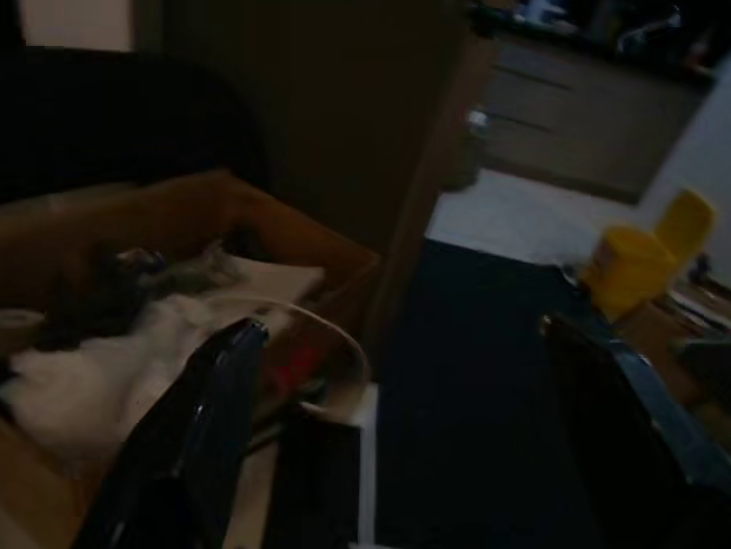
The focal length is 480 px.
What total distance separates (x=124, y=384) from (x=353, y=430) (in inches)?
28.43

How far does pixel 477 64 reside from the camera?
0.75 m

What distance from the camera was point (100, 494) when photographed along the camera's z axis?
0.06 m

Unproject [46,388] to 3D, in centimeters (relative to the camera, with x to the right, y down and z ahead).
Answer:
(-24.5, 8.7, 37.1)

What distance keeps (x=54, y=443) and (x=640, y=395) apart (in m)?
0.41

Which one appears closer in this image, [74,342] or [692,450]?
[692,450]

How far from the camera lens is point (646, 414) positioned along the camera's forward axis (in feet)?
0.23

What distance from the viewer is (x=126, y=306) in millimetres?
474

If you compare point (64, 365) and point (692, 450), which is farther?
point (64, 365)

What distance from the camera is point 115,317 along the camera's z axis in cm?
46.4

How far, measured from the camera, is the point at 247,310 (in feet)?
1.74

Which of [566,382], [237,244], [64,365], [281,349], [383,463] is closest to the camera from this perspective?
[566,382]

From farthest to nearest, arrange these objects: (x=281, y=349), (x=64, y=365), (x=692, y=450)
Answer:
(x=281, y=349) → (x=64, y=365) → (x=692, y=450)

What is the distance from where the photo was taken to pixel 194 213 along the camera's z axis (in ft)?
2.41

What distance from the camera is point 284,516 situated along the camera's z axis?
86.6 cm

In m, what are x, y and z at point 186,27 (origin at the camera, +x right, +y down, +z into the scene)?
(-0.282, -0.389, 0.754)

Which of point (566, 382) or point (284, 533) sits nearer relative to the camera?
point (566, 382)

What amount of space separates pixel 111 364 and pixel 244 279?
10.57 inches

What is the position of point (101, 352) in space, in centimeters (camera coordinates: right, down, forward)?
(-21.8, 6.5, 39.9)

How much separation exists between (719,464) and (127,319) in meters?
0.48

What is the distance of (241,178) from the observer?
79.1 centimetres

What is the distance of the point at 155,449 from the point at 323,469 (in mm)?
966

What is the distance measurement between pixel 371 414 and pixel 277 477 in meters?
0.27
